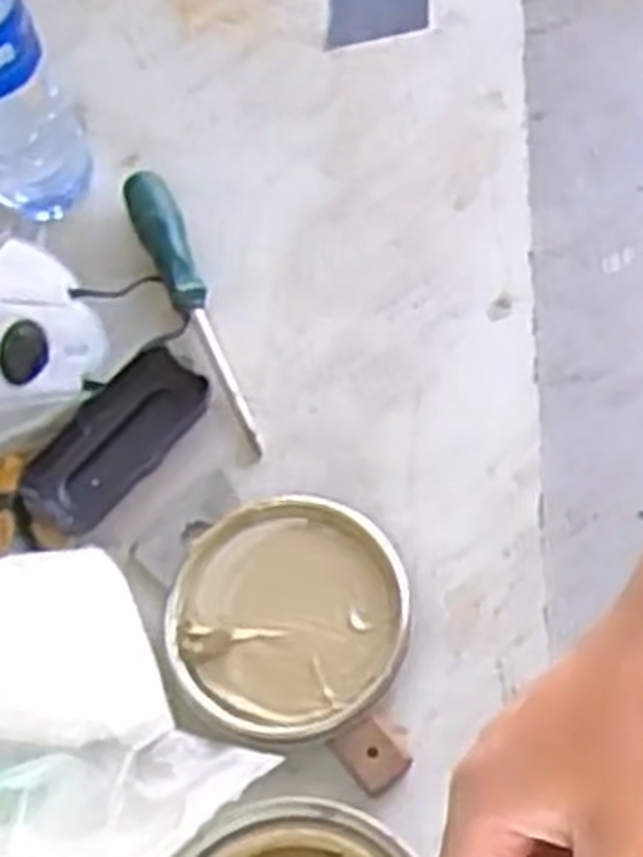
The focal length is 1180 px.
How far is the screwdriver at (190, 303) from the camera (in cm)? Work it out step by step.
Edges: (134, 171), (262, 454)
Physical size across the line of sight ≈ 18.2 cm
Size in pixels = √((262 − 134)² + (454 − 171)²) = 311 px
Distance = focal length × physical size / size in pixels = 1180 × 18.2 / 311 = 69.1 cm
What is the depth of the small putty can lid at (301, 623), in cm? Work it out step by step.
Edges: (285, 495), (285, 749)
Physical size across the line of sight ≈ 12.9 cm
Size in pixels = 749 − 495 = 254 px
Distance = focal length × physical size / size in pixels = 1180 × 12.9 / 254 = 59.9 cm
